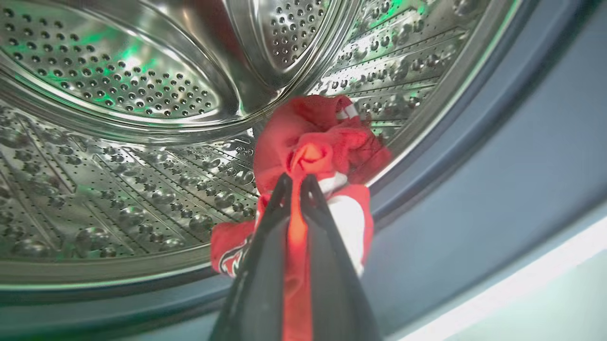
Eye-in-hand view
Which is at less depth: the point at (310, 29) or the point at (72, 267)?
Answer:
the point at (72, 267)
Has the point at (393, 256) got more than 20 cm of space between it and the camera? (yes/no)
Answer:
no
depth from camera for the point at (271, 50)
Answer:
39.2 cm
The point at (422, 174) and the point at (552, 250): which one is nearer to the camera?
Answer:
the point at (552, 250)
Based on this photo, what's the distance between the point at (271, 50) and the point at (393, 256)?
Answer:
36.2 cm
